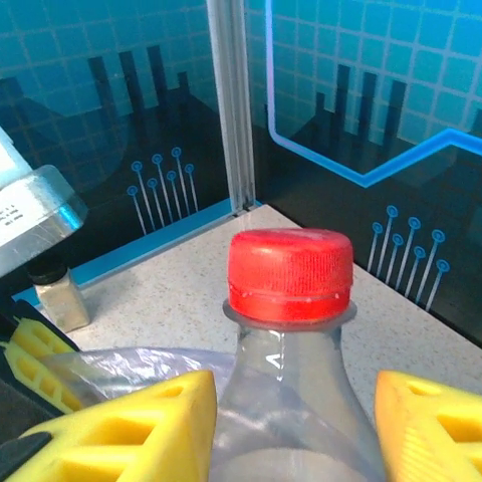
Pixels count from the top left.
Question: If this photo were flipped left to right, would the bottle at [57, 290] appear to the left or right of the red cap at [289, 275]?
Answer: right

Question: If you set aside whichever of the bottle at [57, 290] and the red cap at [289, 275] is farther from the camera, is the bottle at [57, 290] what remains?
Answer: no

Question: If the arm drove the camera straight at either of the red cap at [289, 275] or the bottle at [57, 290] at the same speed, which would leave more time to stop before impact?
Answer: the bottle

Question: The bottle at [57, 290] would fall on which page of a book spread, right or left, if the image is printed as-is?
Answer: left

